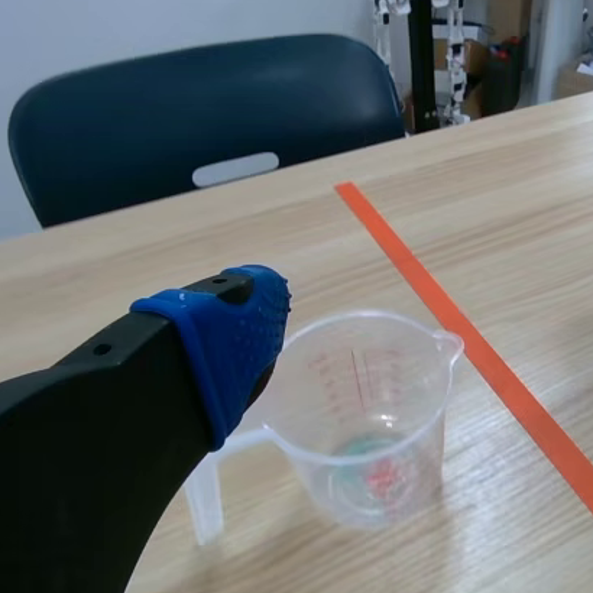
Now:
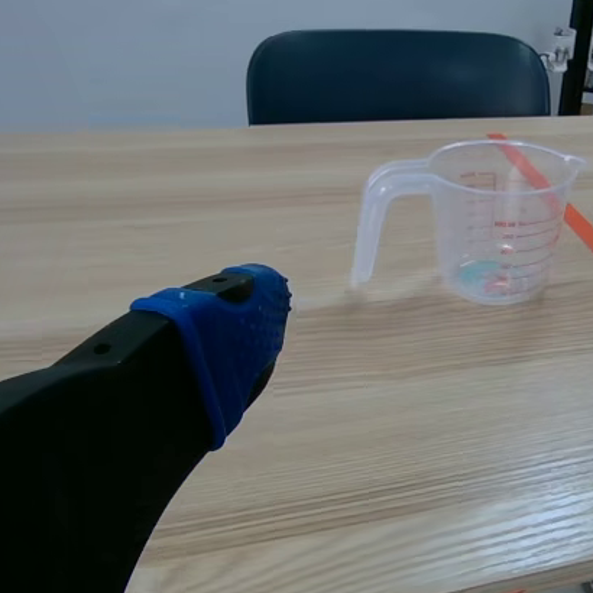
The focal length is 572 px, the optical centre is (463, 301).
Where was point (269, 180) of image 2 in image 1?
[64, 340]
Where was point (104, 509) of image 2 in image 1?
on the gripper
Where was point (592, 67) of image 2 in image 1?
[437, 3]
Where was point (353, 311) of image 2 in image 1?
[208, 586]
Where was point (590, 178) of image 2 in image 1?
[464, 242]
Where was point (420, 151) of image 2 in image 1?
[257, 236]
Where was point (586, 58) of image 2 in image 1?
out of view
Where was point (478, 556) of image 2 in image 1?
out of view
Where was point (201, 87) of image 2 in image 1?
out of view
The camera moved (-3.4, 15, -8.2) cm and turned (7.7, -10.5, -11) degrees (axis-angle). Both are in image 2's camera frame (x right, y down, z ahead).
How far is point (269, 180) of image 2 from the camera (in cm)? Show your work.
Match in image 1: (64, 340)
Lens distortion: too large to triangulate
Depth ≈ 52.7 cm
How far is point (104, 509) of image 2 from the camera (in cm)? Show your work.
Match in image 1: it moves with the camera, so can't triangulate
Depth ≈ 6.9 cm
